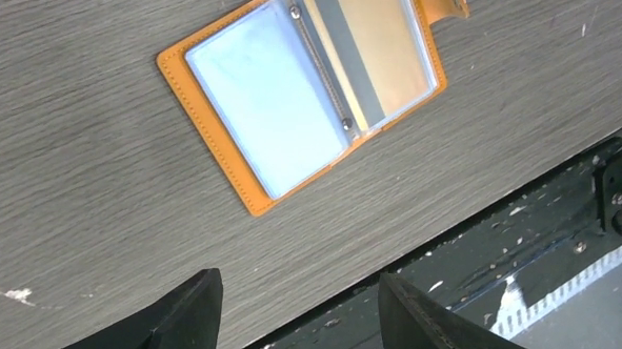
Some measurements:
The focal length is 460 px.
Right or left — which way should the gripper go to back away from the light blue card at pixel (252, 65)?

right

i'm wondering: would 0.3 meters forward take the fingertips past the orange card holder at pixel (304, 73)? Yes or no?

yes

